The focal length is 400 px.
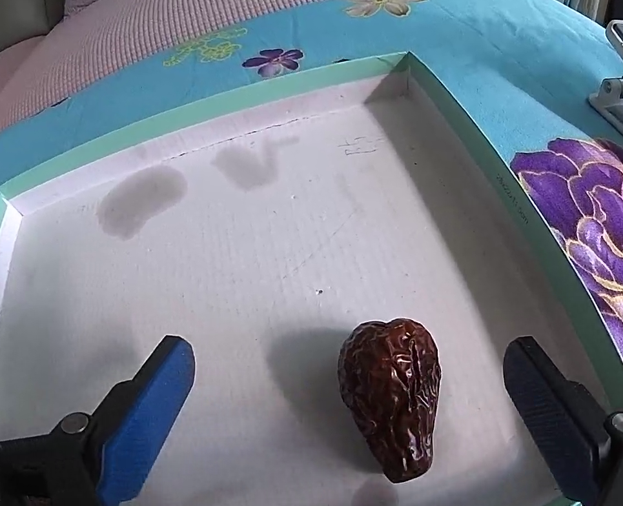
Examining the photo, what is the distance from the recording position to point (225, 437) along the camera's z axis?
13.7 centimetres

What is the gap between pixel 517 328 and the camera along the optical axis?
0.457ft

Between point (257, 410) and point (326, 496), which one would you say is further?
point (257, 410)

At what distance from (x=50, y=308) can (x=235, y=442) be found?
0.130 meters

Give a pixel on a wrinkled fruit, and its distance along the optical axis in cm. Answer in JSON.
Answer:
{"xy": [391, 404], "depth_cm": 11.2}

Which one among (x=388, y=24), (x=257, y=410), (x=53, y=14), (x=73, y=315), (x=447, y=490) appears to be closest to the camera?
(x=447, y=490)

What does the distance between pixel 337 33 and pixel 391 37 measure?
45mm

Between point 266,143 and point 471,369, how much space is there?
0.160 meters

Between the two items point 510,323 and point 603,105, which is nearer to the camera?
point 510,323

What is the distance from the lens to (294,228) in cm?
18.4

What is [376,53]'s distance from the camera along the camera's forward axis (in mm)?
263

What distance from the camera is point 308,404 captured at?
0.140 m

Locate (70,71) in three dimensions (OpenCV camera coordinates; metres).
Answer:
(-0.298, -0.212, 0.379)

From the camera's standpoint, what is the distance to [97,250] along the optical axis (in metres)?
0.198

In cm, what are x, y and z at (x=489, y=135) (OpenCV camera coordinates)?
(9.7, -6.4, 19.4)

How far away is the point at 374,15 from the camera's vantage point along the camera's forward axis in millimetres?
299

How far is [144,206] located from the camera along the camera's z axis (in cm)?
20.9

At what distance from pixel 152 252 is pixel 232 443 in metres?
0.103
